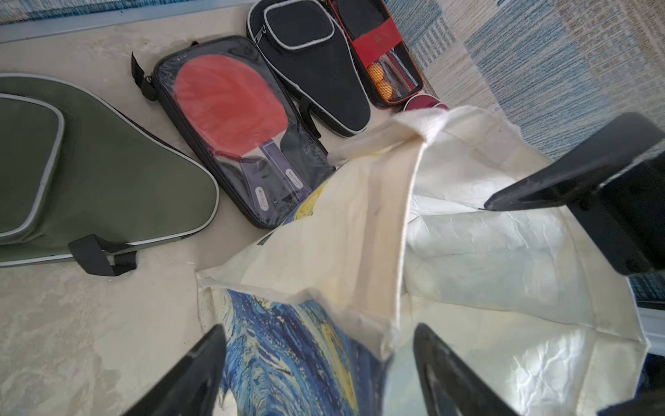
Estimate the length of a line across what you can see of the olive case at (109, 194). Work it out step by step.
True size: about 19.0 cm
Edges: (109, 105), (109, 274)
Size in the image = 274 - 105 = 169 px
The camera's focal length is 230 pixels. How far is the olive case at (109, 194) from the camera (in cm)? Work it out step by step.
Distance from the camera = focal length * true size / size in the image = 230 * 19.0 / 169 = 25.9 cm
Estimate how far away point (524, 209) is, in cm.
15.6
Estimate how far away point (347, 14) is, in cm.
50.7
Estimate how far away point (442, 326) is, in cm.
30.4
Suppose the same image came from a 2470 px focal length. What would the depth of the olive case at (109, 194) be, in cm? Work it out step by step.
Distance from the camera = focal length * true size / size in the image = 2470 * 19.0 / 169 = 277.7 cm
